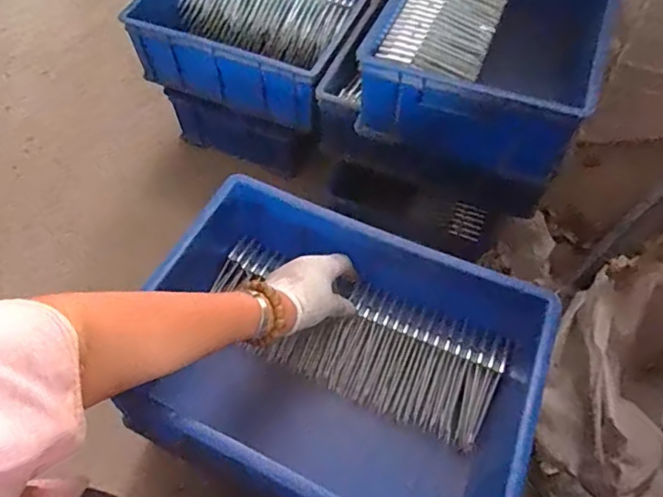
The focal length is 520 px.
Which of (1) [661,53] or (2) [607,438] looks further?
(1) [661,53]

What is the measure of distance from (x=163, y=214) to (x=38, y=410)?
2.920 ft

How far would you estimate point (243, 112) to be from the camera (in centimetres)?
103.6

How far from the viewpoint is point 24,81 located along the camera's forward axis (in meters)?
1.261

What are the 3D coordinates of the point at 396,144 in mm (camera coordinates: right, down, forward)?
(96, -157, 792)

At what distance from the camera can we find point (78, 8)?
137.2 cm

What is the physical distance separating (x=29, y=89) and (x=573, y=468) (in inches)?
53.99

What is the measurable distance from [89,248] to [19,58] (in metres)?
0.604

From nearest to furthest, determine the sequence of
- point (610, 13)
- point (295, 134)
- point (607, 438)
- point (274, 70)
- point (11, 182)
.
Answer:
point (607, 438), point (610, 13), point (274, 70), point (295, 134), point (11, 182)

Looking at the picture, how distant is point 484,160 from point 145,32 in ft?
2.105

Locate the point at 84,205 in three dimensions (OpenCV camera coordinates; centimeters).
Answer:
(-54.7, -9.6, 111.2)

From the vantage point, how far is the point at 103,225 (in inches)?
43.31

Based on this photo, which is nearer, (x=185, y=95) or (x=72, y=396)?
(x=72, y=396)

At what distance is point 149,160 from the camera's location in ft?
3.806

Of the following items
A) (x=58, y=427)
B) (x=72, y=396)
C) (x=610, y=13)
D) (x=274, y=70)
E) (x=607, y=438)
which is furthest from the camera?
(x=274, y=70)

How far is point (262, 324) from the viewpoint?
19.85 inches

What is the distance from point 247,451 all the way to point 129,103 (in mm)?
1053

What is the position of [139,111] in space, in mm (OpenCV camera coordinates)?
(-473, -337, 1245)

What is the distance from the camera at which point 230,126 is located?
42.57 inches

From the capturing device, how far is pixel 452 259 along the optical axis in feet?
1.941

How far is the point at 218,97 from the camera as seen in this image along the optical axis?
1020 millimetres

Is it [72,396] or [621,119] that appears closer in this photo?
[72,396]

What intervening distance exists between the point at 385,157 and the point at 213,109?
1.352 feet
